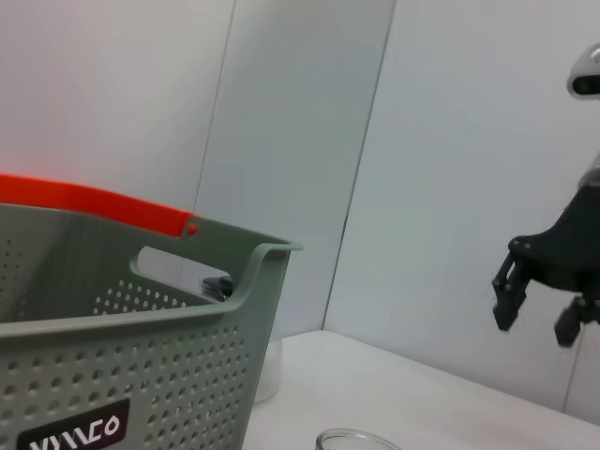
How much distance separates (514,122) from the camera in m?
0.902

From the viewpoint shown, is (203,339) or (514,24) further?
(514,24)

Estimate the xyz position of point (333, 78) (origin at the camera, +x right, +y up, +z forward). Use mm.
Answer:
(61, 234, 886)

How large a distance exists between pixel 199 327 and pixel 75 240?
246 mm

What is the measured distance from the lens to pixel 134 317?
0.264m

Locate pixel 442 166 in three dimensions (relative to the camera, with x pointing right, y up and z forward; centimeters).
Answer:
(24.5, 10.4, 94.8)

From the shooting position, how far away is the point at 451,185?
0.938m

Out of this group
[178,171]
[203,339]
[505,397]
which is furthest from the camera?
[505,397]

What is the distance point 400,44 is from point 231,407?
31.54 inches

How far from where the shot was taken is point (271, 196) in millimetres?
804

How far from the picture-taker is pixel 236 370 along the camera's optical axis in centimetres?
35.9

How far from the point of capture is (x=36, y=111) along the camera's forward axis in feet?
1.601

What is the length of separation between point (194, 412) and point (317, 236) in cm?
62.7

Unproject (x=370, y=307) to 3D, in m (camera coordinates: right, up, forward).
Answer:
(0.132, -0.135, 0.986)

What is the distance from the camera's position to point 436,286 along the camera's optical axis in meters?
0.937

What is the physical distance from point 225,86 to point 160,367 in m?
0.454

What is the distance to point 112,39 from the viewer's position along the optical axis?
0.537 meters

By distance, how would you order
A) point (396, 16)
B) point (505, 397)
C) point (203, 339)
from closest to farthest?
point (203, 339), point (505, 397), point (396, 16)

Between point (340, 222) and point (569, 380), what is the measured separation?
0.427 metres

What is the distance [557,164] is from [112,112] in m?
0.653

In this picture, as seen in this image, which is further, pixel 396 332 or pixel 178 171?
pixel 396 332

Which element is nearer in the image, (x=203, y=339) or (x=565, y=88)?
(x=203, y=339)

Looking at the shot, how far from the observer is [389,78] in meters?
1.003
